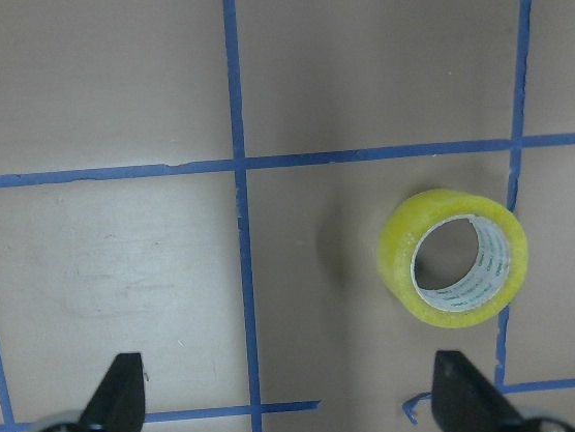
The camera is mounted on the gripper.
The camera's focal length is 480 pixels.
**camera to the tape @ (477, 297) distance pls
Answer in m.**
about 0.406 m

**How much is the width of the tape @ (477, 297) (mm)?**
about 118 mm

